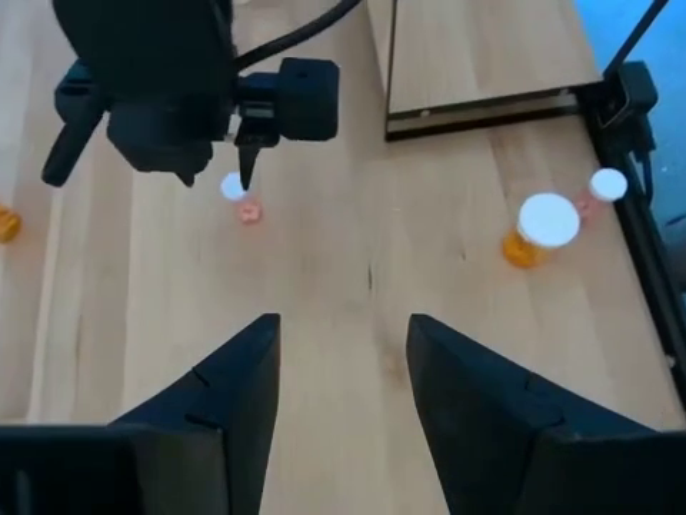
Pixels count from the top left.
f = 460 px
Prompt: Question for the scene: gripper goes 60 cm ahead in its facing direction — is the white cap seen at [549, 216] still beyond it?
Response: No.

Prompt: How far in the gripper's pointing direction does the small pink bottle seen at [606, 188] lie beyond the fingertips? No need to be exact.
Response: ~27 cm.

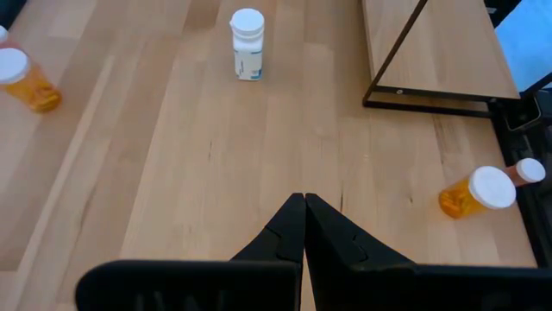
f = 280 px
Prompt: Question for the scene: gripper goes 60 cm ahead in its facing direction — is the white bottle seen at [247, 20] still beyond it?
Response: No.

Prompt: How far in the gripper's pointing direction does the orange bottle seen at [23, 81] lie beyond the fingertips? No need to be exact.
Response: ~22 cm.

